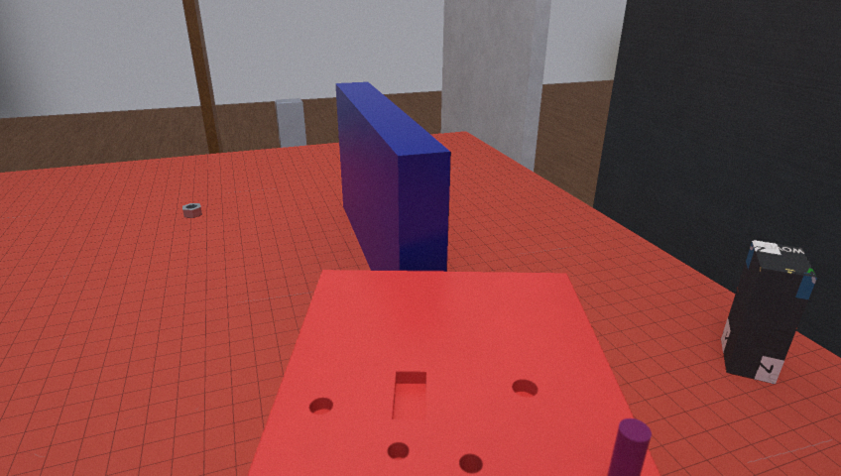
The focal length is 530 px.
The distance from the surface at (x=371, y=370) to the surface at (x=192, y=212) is 10.8 inches.
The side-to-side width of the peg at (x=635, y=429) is 0.3 inches.
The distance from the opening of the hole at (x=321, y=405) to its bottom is 0.2 inches.
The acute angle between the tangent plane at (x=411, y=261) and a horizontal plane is 90°.
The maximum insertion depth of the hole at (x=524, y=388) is 0.2 inches.
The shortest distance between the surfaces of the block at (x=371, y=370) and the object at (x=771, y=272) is 3.0 inches.
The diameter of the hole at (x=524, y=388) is 0.3 inches.
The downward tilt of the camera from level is 26°.
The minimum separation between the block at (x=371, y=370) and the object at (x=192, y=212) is 7.9 inches.
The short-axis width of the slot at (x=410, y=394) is 0.4 inches.
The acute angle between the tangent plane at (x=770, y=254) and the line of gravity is 90°.
